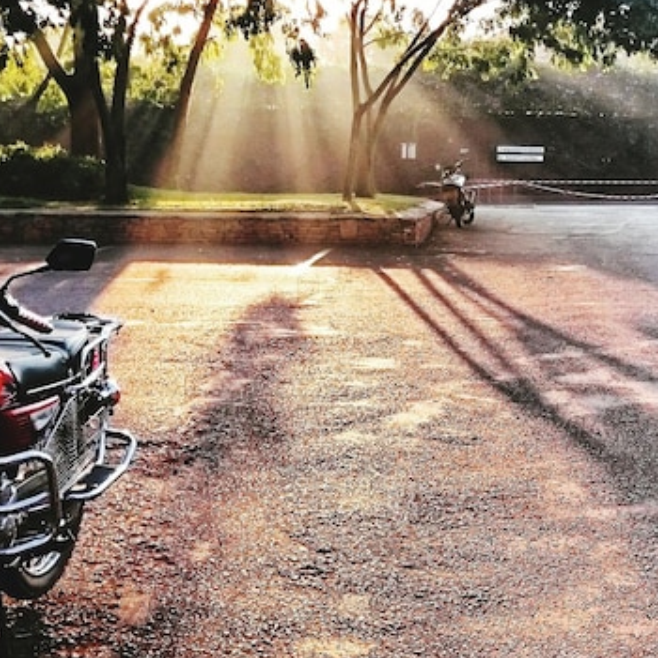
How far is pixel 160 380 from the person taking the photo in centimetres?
746

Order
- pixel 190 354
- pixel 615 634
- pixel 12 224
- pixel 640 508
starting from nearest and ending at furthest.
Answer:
pixel 615 634
pixel 640 508
pixel 190 354
pixel 12 224

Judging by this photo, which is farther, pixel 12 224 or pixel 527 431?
pixel 12 224

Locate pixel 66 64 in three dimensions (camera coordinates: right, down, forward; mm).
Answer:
(-7328, -7394, 33342)

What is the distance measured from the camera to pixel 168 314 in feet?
33.2

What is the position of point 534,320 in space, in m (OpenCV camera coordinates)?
(1.72, -0.07, 10.42)

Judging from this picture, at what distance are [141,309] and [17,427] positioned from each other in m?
7.00

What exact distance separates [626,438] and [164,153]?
982 inches

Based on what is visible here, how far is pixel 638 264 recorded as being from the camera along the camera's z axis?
15.2 metres

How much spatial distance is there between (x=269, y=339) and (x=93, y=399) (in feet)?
15.8

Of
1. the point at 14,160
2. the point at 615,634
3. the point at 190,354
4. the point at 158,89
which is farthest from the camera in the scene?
the point at 158,89

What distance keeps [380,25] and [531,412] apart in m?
18.1

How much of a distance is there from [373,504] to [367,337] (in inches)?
167

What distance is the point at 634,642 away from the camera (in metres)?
3.80

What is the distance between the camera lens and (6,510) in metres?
3.27

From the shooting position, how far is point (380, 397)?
7.19 metres

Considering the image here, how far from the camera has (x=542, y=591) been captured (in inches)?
166

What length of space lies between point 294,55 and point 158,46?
4805 mm

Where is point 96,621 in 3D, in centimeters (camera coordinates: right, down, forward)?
(-73, 92, 381)

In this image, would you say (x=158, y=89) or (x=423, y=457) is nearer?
(x=423, y=457)

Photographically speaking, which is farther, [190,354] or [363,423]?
[190,354]

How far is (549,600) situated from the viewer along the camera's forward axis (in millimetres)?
4129

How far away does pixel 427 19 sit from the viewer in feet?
73.3
